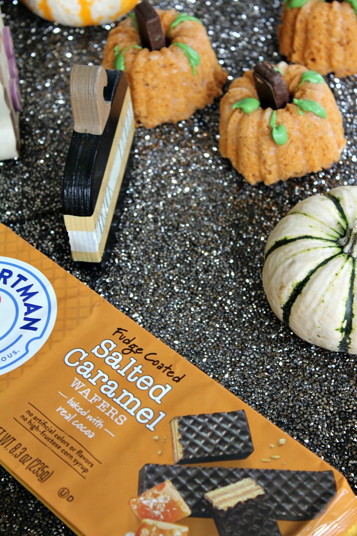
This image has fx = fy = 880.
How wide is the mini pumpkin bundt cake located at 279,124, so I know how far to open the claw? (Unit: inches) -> 2.5 inches
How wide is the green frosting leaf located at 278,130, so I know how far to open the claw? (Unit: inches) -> 0.3 inches
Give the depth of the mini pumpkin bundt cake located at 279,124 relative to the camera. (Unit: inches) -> 17.7 inches
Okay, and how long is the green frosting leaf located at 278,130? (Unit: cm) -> 1.8 centimeters
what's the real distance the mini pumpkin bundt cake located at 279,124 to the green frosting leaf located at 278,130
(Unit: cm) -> 0.4 centimeters
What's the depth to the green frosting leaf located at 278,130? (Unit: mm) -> 448 millimeters
